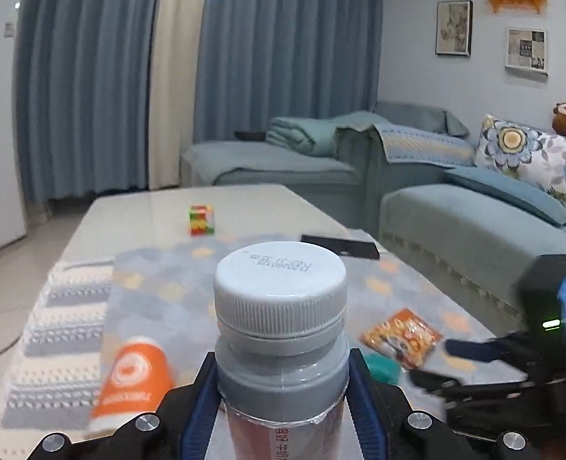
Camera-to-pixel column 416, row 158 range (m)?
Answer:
roughly 1.37 meters
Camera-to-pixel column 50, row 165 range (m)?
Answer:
roughly 1.79 meters
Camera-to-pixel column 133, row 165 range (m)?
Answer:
roughly 2.05 meters
